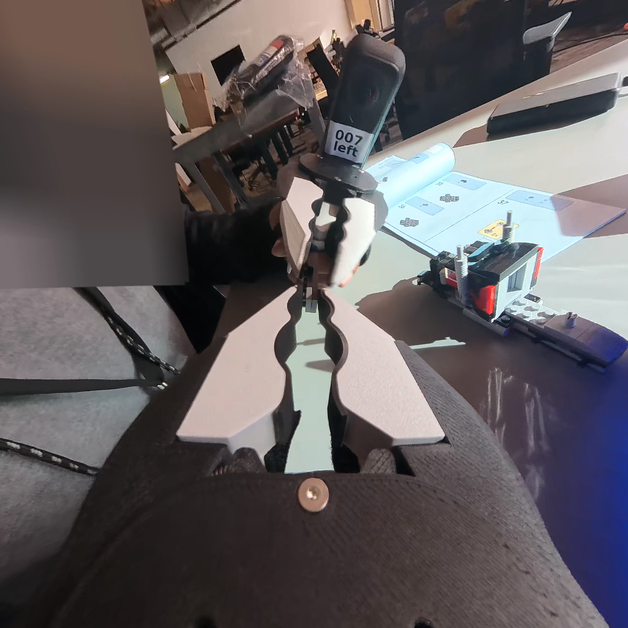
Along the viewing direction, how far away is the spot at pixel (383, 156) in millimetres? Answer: 505 millimeters
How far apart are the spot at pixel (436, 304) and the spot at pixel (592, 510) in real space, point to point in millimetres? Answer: 147 millimeters
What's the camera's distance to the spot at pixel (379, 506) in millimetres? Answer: 49 millimeters
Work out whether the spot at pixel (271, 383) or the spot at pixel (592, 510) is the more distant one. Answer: the spot at pixel (592, 510)
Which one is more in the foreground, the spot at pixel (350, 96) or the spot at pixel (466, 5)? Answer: the spot at pixel (350, 96)
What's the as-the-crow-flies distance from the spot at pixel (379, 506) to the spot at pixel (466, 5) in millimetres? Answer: 1514 millimeters
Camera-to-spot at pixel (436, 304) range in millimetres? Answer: 227 millimeters
